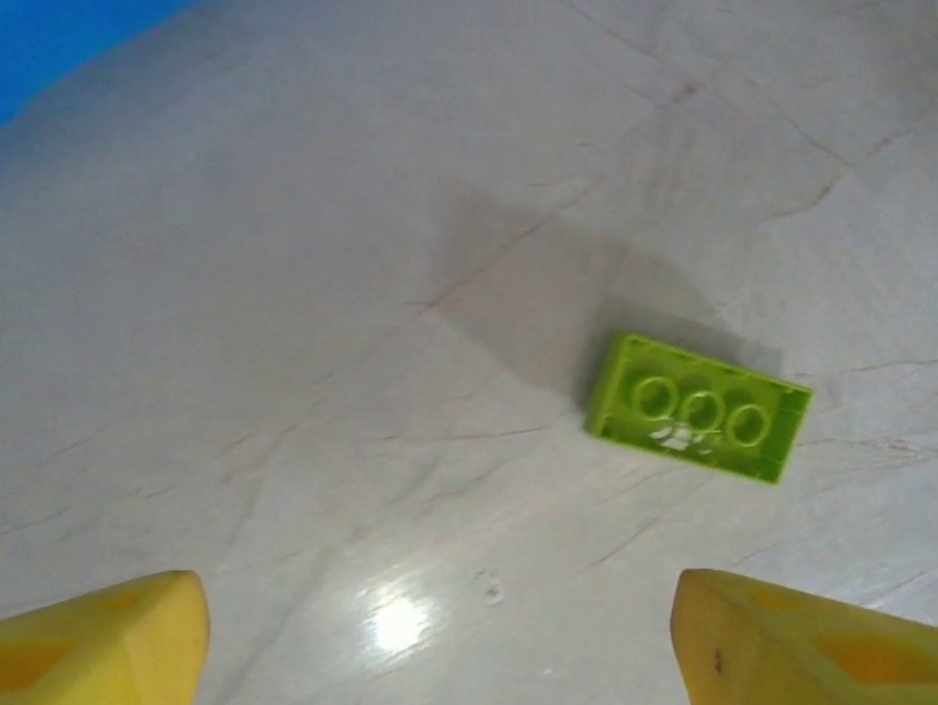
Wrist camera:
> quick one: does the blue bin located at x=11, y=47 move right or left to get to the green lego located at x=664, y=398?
Right.
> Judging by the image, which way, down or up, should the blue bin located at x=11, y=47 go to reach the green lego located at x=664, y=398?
Down.
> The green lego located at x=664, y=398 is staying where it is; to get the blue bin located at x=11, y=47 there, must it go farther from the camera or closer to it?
Farther.
